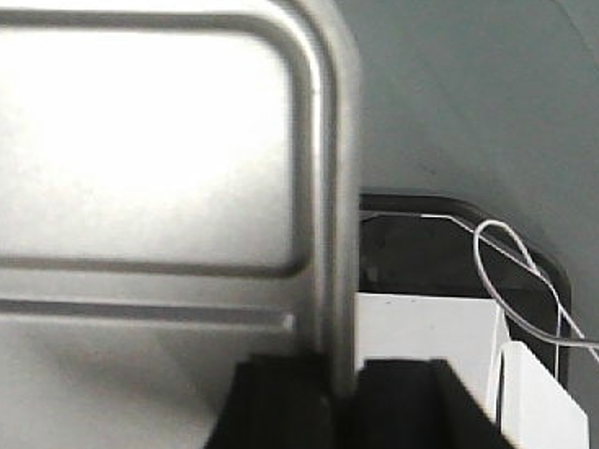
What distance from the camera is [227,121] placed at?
0.381 ft

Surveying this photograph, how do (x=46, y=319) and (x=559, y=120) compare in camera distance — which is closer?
(x=46, y=319)

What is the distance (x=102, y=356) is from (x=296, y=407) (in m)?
0.045

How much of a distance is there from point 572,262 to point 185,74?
0.937 meters

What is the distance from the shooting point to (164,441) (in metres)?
0.139

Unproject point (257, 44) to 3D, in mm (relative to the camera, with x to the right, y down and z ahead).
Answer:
(-6, -25, 114)

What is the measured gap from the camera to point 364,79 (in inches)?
42.74

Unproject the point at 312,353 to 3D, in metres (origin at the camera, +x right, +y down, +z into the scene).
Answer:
(0.002, 0.019, 0.120)

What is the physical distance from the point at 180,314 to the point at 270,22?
0.047 meters

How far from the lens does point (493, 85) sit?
3.051 ft

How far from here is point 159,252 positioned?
0.404 feet

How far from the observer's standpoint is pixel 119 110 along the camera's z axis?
118mm

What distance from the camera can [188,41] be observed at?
0.378ft

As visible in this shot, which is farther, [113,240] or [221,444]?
[113,240]

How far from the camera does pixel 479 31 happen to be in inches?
36.34

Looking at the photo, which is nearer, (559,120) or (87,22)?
(87,22)

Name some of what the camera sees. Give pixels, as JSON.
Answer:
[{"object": "loose white cable", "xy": [528, 324]}]

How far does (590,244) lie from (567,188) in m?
0.076
